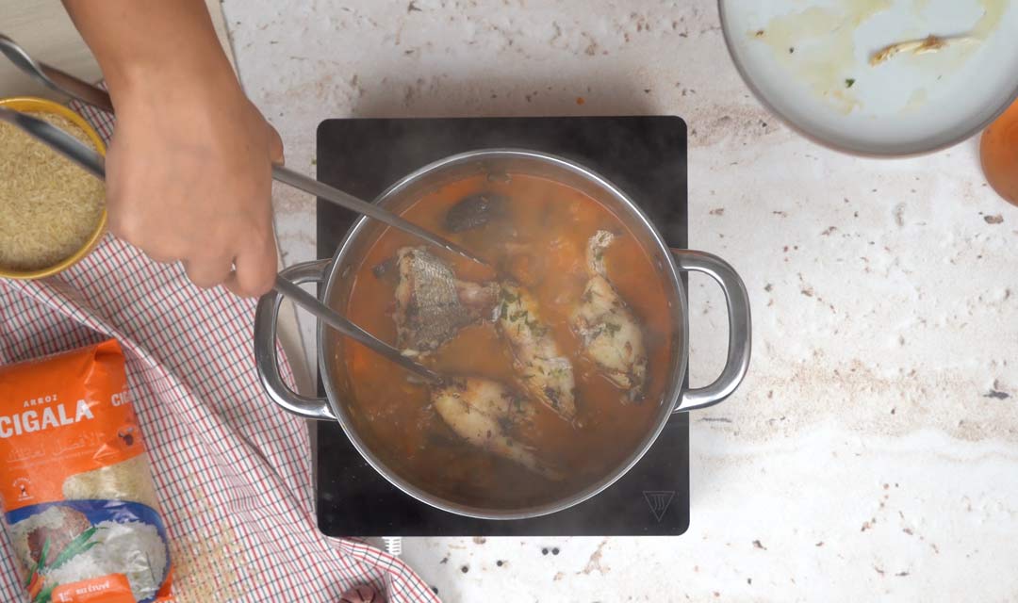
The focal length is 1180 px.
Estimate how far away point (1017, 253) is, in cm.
95.3
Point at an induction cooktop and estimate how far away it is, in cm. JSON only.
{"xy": [420, 146], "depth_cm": 91.1}
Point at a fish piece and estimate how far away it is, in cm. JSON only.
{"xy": [609, 324], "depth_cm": 87.7}
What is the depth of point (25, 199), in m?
0.915
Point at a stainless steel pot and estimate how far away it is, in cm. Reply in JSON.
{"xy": [486, 166], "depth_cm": 87.4}
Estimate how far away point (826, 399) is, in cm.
95.9
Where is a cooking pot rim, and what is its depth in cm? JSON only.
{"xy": [677, 318], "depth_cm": 85.0}
